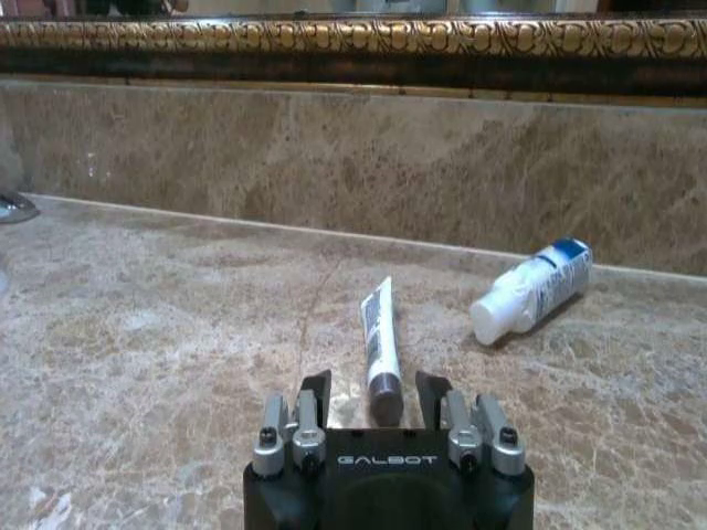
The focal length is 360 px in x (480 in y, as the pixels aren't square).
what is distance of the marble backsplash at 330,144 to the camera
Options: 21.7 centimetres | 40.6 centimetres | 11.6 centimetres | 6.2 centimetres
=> 40.6 centimetres
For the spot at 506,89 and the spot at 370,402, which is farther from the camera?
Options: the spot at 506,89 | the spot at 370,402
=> the spot at 506,89
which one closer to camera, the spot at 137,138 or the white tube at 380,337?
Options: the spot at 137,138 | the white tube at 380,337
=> the white tube at 380,337
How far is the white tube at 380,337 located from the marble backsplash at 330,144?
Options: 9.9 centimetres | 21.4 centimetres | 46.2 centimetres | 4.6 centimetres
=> 21.4 centimetres
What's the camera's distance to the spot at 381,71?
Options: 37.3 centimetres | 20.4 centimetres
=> 37.3 centimetres
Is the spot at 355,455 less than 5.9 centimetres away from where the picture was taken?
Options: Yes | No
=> No
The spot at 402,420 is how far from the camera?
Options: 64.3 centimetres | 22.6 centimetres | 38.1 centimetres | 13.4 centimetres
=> 22.6 centimetres
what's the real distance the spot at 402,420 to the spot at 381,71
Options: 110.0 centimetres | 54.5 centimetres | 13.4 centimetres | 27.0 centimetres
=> 27.0 centimetres
